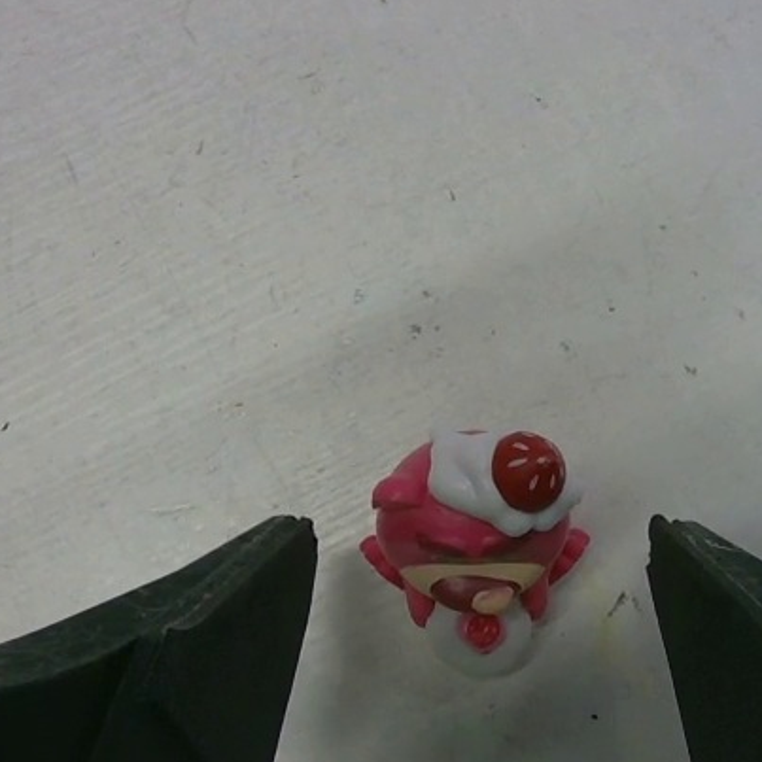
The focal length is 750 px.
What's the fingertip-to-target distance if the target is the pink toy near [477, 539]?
0.026 m
